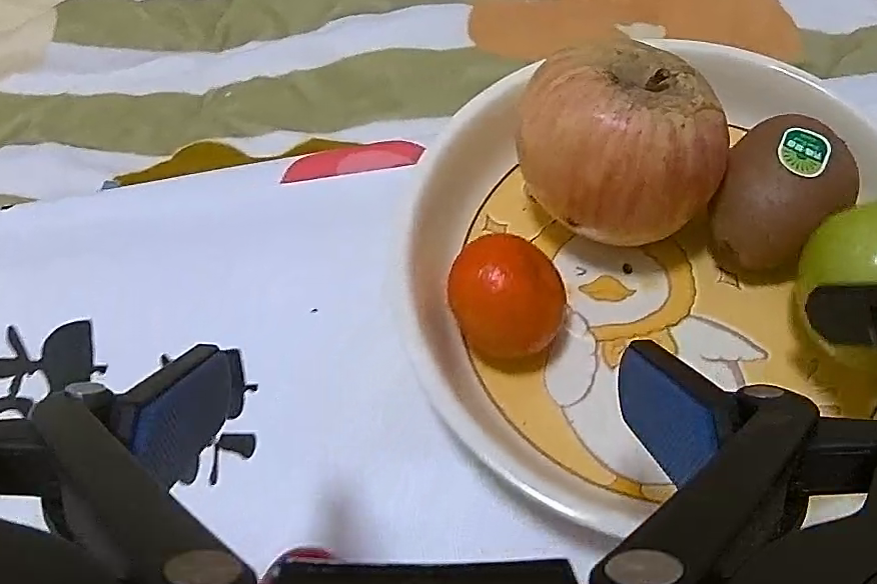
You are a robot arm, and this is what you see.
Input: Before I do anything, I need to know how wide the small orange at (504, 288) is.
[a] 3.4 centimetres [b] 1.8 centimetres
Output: a
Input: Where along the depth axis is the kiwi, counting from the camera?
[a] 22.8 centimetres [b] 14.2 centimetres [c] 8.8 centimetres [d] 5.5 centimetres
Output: a
